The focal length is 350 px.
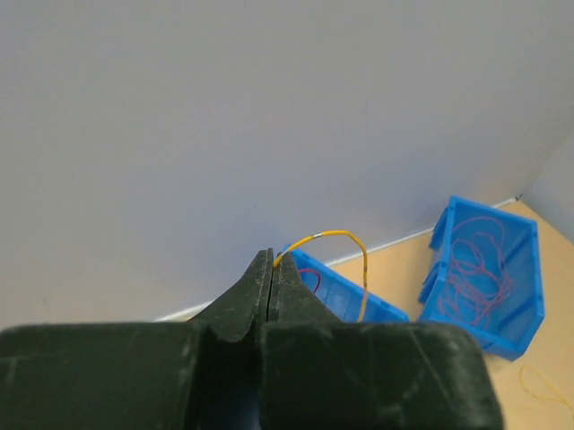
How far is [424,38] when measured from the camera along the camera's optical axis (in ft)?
1.249

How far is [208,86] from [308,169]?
17.9cm

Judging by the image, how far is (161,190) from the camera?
1.247 feet

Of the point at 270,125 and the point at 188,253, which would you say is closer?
the point at 270,125

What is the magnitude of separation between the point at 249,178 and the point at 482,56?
0.332m

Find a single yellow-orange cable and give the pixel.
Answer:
[342, 232]

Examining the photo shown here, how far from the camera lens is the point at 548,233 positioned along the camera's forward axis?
29.39 inches

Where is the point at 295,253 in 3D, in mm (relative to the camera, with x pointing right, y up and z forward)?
(9, -50, 533)

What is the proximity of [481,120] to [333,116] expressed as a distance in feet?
0.923

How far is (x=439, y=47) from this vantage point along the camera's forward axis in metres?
0.398

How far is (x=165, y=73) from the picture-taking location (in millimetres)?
293

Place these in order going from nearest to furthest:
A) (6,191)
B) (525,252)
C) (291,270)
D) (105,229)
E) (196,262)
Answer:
(291,270) < (6,191) < (105,229) < (196,262) < (525,252)

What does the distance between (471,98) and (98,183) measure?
48.7 cm

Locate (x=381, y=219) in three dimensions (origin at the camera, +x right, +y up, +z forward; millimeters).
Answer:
(166, 2, 635)

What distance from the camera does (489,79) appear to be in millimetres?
476

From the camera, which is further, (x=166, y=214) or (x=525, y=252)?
(x=525, y=252)

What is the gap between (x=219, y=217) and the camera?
1.475ft

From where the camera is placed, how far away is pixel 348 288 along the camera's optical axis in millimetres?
505
